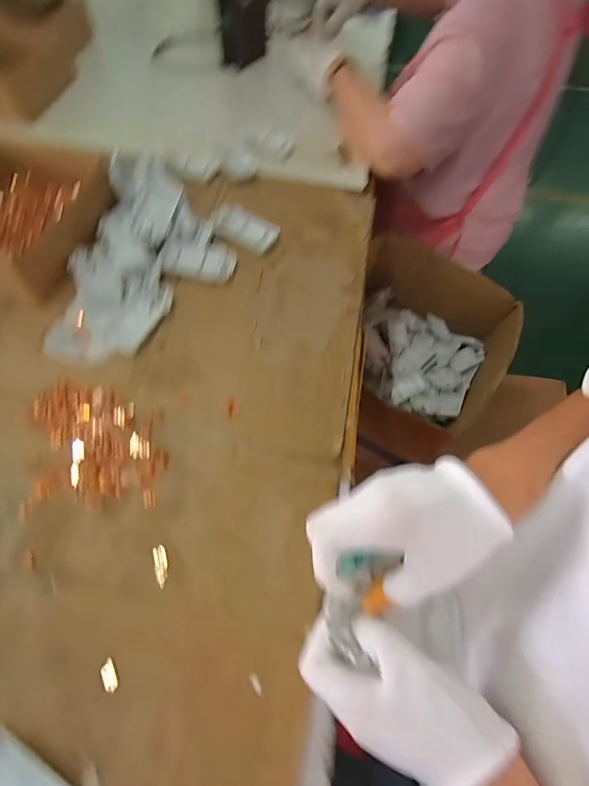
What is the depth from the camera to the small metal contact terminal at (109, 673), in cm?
32.0
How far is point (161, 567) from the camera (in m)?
0.358
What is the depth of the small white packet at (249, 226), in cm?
58.0
